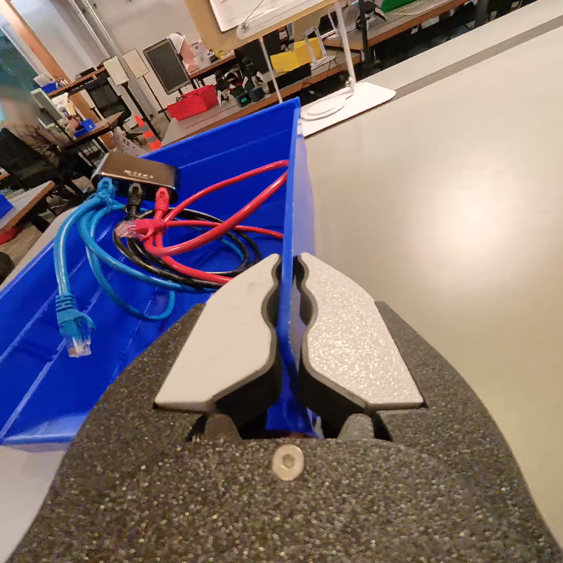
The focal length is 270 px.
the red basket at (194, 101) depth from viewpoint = 175.9 cm.
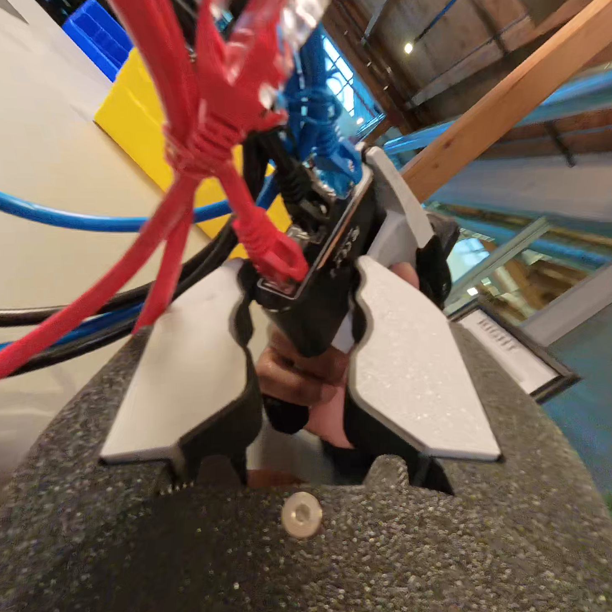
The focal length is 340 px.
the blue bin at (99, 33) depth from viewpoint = 55.6 cm.
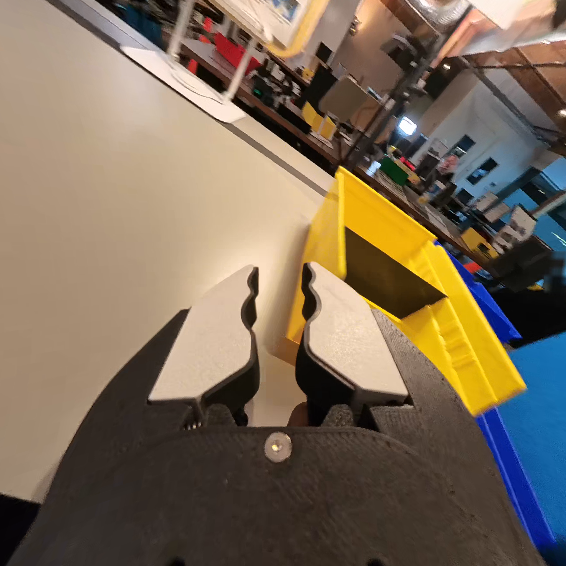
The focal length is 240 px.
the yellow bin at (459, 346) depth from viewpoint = 27.9 cm.
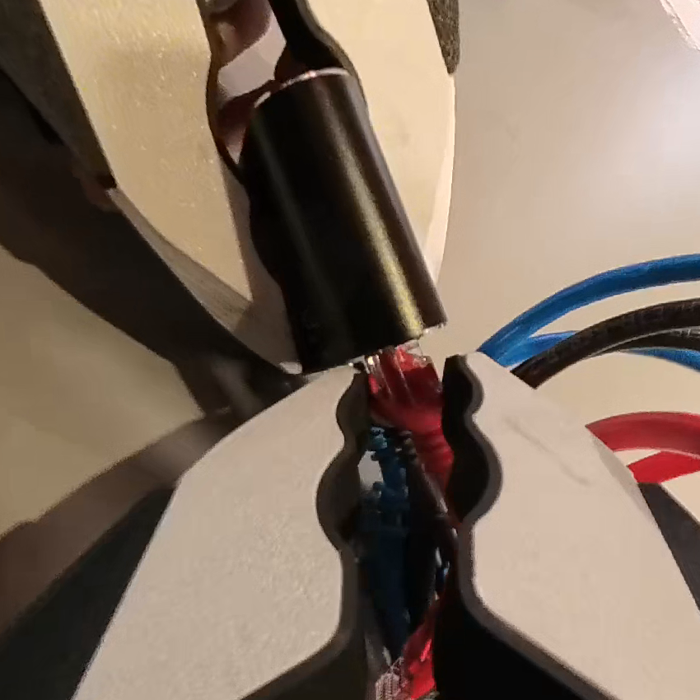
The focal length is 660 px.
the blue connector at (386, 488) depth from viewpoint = 14.7 cm.
